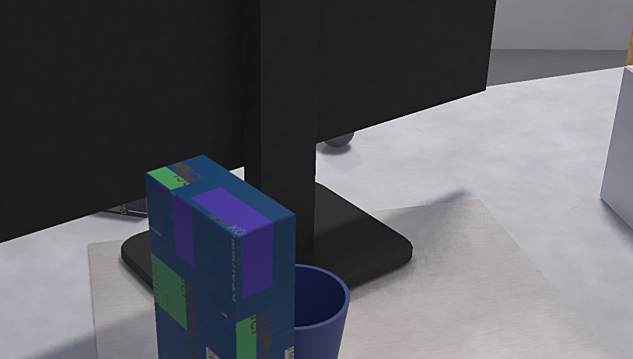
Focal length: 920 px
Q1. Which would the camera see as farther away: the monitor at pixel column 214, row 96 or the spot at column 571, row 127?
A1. the spot at column 571, row 127

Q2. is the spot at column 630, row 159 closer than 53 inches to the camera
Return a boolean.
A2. true

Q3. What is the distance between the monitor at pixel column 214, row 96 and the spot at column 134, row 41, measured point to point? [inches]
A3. 3.4 inches

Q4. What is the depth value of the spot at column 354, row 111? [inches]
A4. 31.8 inches

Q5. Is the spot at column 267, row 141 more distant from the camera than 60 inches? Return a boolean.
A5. false

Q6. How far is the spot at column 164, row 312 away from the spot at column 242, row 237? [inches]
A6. 4.6 inches

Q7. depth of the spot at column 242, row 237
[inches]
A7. 18.5 inches

